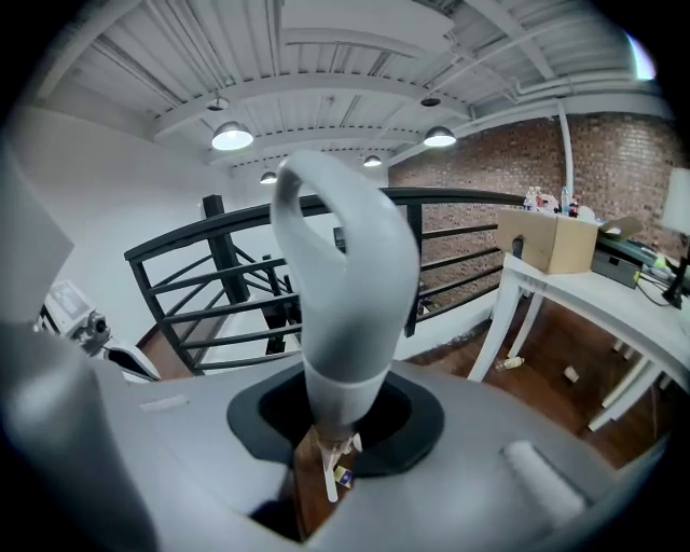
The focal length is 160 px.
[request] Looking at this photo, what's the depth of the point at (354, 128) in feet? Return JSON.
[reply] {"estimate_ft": 10.7}
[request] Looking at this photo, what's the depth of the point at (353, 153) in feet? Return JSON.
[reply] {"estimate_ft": 16.4}
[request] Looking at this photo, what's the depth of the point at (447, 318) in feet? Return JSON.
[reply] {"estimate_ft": 3.3}
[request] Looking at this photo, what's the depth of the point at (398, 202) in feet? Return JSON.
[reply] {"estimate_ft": 2.2}
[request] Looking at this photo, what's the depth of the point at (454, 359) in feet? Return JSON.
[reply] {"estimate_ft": 2.8}
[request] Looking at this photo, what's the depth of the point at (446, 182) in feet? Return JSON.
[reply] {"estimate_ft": 10.9}
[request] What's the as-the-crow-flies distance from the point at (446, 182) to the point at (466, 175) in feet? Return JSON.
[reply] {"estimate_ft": 2.0}
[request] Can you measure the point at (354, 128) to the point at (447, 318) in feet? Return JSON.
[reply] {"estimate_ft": 14.9}
